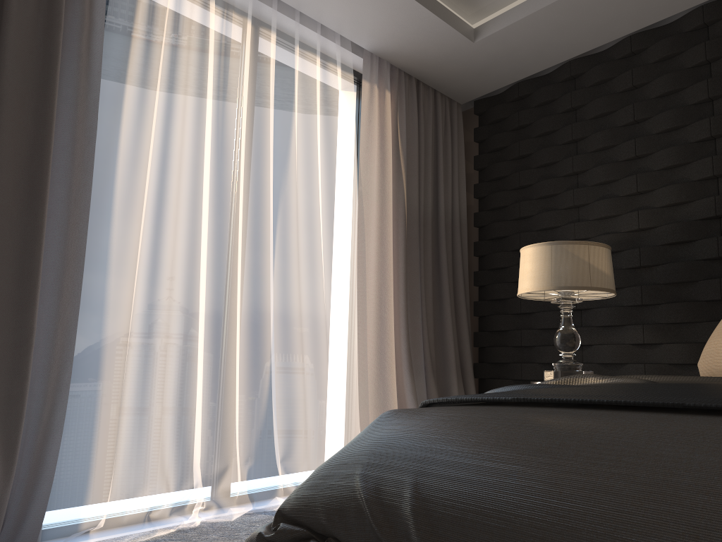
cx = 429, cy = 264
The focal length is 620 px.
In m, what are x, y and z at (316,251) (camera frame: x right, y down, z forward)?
(-0.58, -0.07, 3.23)

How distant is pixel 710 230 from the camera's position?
9.87ft

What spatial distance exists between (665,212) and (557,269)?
0.80m

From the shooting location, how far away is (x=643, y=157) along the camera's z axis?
333cm

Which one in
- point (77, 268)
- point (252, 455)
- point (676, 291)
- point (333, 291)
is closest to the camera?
point (77, 268)

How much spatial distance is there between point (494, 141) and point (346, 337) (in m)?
1.67

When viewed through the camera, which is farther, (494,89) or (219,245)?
(494,89)

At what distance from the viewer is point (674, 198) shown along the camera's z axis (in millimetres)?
3121

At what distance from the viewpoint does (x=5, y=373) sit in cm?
195

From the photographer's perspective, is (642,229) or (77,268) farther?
(642,229)

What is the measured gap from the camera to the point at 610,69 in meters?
3.51

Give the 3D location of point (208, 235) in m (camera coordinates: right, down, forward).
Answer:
(-1.00, -0.13, 2.82)

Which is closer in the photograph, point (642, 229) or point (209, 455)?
point (209, 455)

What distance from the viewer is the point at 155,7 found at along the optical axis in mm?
2630

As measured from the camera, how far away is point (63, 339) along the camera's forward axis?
2168 mm

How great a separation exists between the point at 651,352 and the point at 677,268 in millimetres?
450

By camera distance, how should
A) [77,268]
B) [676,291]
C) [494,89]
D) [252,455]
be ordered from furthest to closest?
[494,89]
[676,291]
[252,455]
[77,268]

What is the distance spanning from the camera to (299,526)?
1.38 meters

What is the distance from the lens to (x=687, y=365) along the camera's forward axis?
3.01 m

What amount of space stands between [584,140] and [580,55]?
575mm

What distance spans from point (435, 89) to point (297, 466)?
8.41 feet

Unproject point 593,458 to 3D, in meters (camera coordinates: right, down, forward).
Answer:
(0.25, 0.29, 0.94)

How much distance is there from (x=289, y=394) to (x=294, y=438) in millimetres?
215
